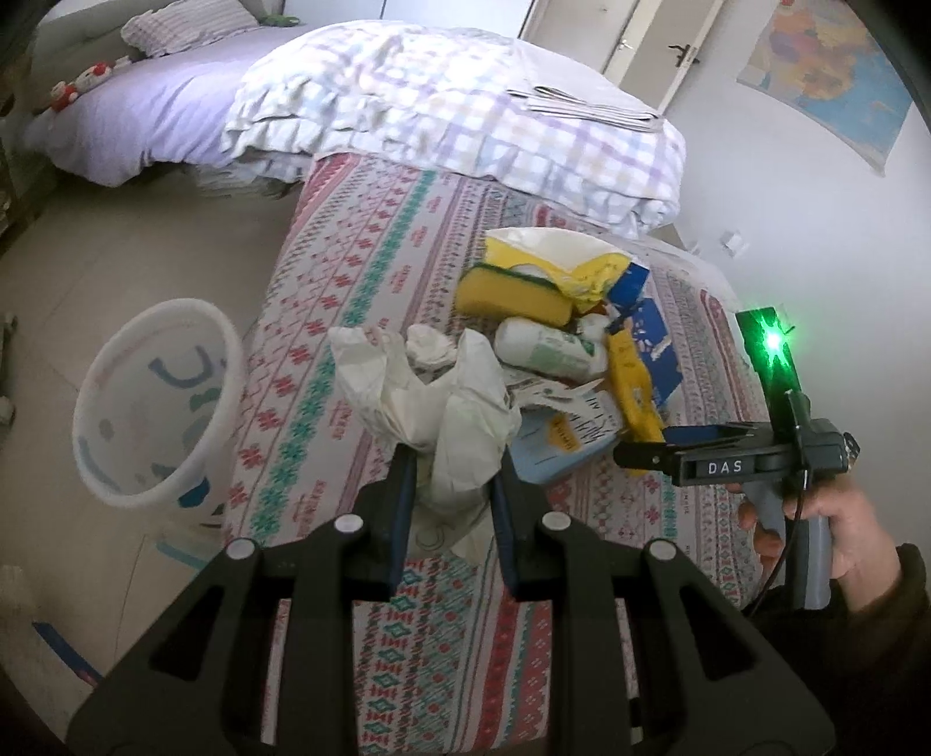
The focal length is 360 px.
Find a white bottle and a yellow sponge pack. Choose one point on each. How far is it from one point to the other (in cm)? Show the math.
White bottle: at (528, 345), depth ≈ 27.2 cm
Yellow sponge pack: at (493, 292), depth ≈ 26.3 cm
Difference in the image plane ≈ 4.8 cm
Depth difference = 27.2 − 26.3 = 0.9 cm
Distance = √(difference in the image plane² + depth difference²) = √(4.8² + 0.9²) = 4.9 cm
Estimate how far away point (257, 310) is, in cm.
61.2
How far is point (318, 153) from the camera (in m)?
0.394
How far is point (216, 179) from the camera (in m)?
0.695
